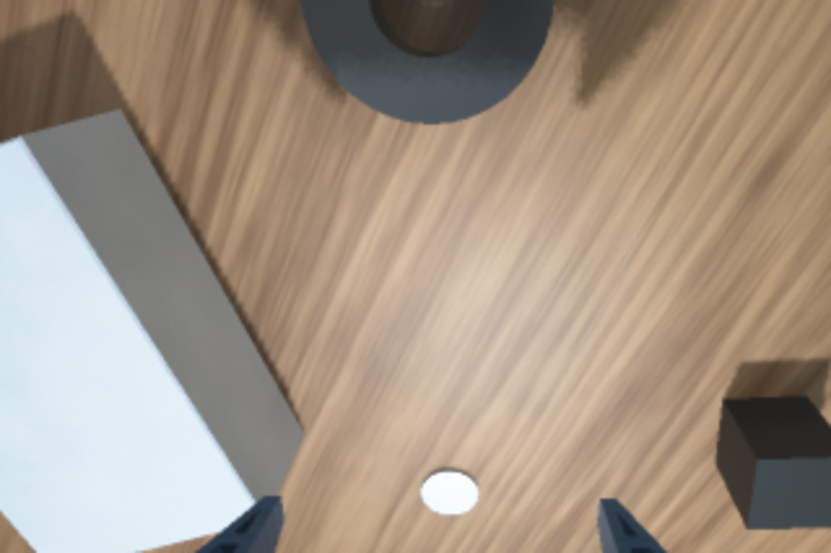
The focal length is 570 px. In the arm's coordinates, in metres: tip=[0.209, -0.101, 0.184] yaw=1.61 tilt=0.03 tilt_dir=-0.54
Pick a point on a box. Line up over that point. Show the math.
Box: pixel (63, 341)
Going straight down, the gripper lands at: (465, 282)
Offset right in the image ≈ -0.117 m
Offset up in the image ≈ 0.000 m
Image right, in the arm's axes = (cos(yaw), sin(yaw)) = (cos(1.61), sin(1.61)) = (-0.039, 0.999)
Image up, in the arm's axes = (-sin(yaw), cos(yaw)) = (-0.999, -0.039)
Move = offset right * image right + offset up * image up = -0.117 * (-0.039, 0.999) + 0.000 * (-0.999, -0.039) = (0.005, -0.117) m
Goal = tip + move = (0.209, -0.101) + (0.005, -0.117) = (0.214, -0.218) m
Length of the move = sqrt(0.005^2 + (-0.117)^2) = 0.117 m
Lined up to begin with (within 0.02 m)? 0.117 >= 0.02, so no
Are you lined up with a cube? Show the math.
Cube: pixel (782, 463)
Going straight down, the gripper lands at: (465, 282)
Offset right in the image ≈ 0.111 m
Offset up in the image ≈ -0.050 m
Image right, in the arm's axes = (cos(yaw), sin(yaw)) = (cos(1.61), sin(1.61)) = (-0.039, 0.999)
Image up, in the arm's axes = (-sin(yaw), cos(yaw)) = (-0.999, -0.039)
Move = offset right * image right + offset up * image up = 0.111 * (-0.039, 0.999) + (-0.050) * (-0.999, -0.039) = (0.046, 0.113) m
Goal = tip + move = (0.209, -0.101) + (0.046, 0.113) = (0.255, 0.012) m
Length of the move = sqrt(0.046^2 + 0.113^2) = 0.122 m
Lined up (within 0.02 m)? 0.122 >= 0.02, so no
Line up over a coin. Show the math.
Coin: pixel (450, 491)
Going straight down, the gripper lands at: (465, 282)
Offset right in the image ≈ -0.006 m
Offset up in the image ≈ -0.099 m
Image right, in the arm's axes = (cos(yaw), sin(yaw)) = (cos(1.61), sin(1.61)) = (-0.039, 0.999)
Image up, in the arm's axes = (-sin(yaw), cos(yaw)) = (-0.999, -0.039)
Move = offset right * image right + offset up * image up = -0.006 * (-0.039, 0.999) + (-0.099) * (-0.999, -0.039) = (0.099, -0.002) m
Goal = tip + move = (0.209, -0.101) + (0.099, -0.002) = (0.308, -0.103) m
Length of the move = sqrt(0.099^2 + (-0.002)^2) = 0.099 m
Lined up to begin with (within 0.02 m)? 0.099 >= 0.02, so no
